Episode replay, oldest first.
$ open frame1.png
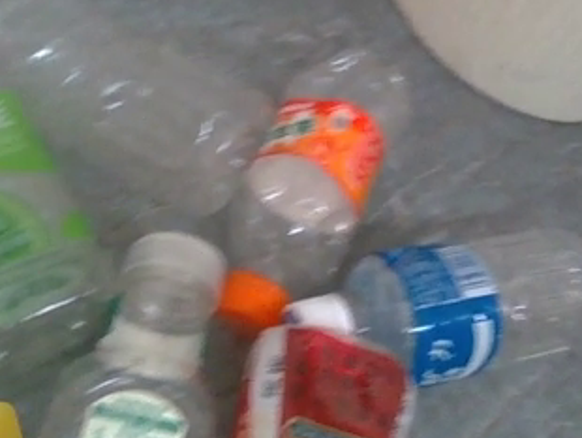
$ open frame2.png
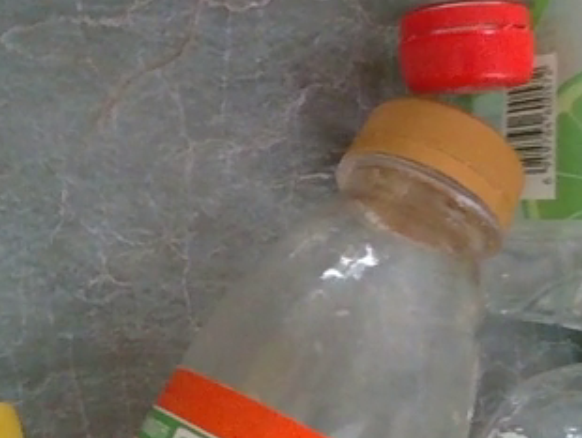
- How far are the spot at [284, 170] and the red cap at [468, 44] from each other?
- 2 inches
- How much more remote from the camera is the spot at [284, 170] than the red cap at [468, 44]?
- 1 inch
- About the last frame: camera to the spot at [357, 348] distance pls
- 5 inches
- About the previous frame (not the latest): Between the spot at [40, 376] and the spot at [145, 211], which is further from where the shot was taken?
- The spot at [145, 211]
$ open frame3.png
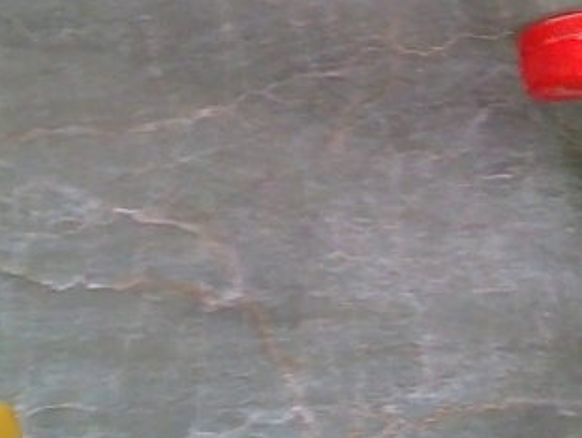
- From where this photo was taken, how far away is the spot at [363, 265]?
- 8 inches
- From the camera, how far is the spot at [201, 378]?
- 8 inches
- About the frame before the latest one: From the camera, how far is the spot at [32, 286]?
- 6 inches
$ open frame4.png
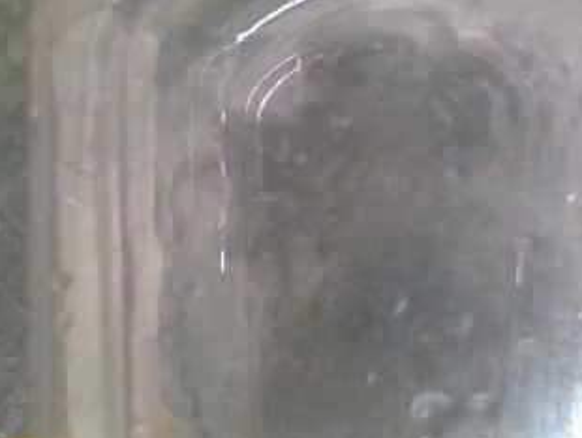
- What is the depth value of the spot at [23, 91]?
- 6 inches
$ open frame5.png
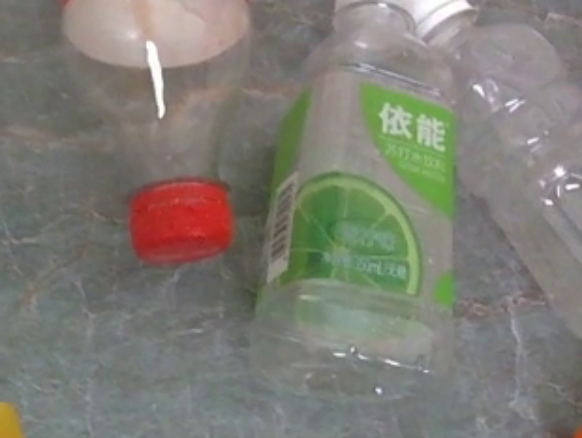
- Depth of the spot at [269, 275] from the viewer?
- 9 inches
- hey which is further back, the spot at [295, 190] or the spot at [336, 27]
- The spot at [336, 27]
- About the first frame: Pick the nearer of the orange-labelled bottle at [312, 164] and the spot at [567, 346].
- The orange-labelled bottle at [312, 164]
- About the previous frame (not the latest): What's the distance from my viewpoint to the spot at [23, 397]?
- 6 inches
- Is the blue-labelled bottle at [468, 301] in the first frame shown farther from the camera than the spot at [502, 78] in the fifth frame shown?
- Yes
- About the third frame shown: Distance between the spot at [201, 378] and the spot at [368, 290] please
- 2 inches
